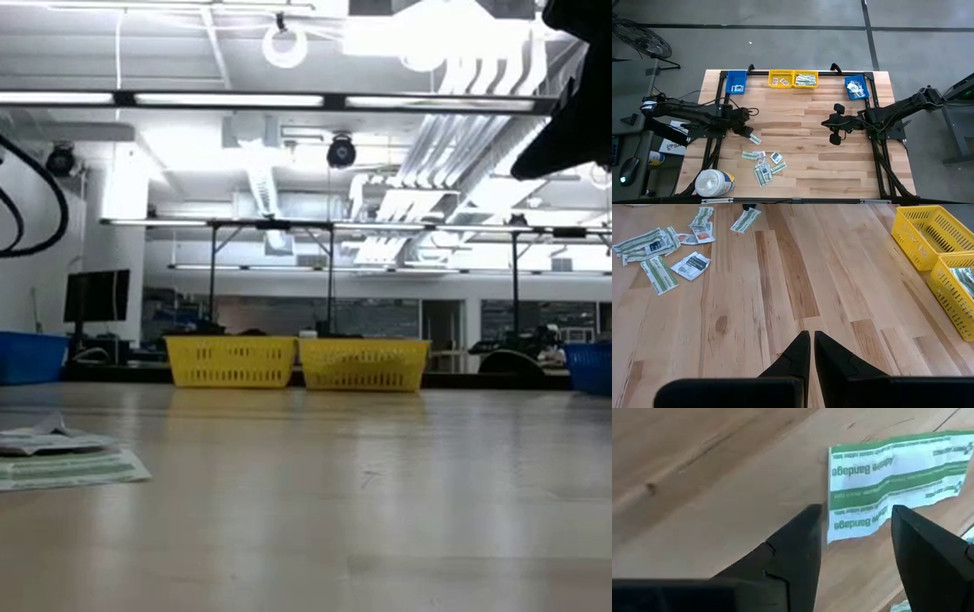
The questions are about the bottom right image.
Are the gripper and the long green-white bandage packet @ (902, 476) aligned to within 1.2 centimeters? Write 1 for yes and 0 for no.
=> 0
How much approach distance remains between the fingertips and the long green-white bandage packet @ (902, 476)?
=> Looking down the gripper's axis, the fingertips are behind the long green-white bandage packet @ (902, 476) by 15 millimeters.
